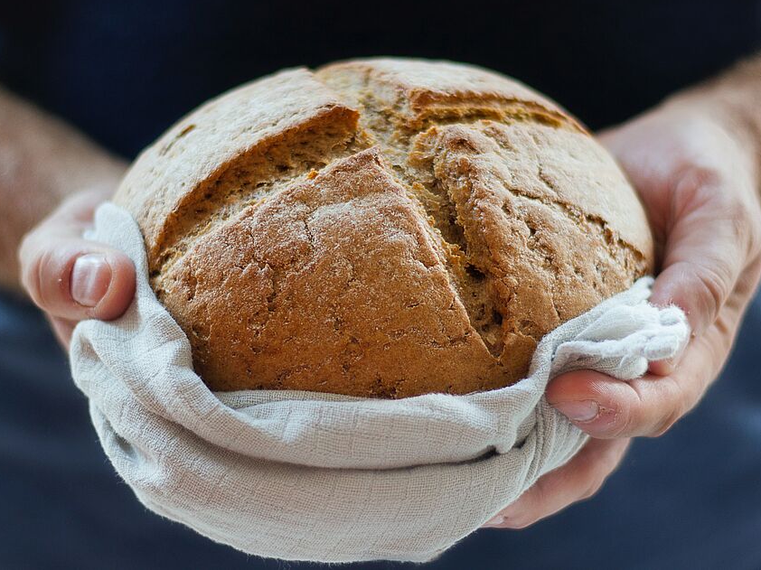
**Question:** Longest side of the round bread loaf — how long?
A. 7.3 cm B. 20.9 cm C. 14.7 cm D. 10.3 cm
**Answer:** B.

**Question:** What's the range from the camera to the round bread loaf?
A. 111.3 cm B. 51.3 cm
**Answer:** B.

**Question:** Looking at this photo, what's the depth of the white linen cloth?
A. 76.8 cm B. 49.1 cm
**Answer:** B.

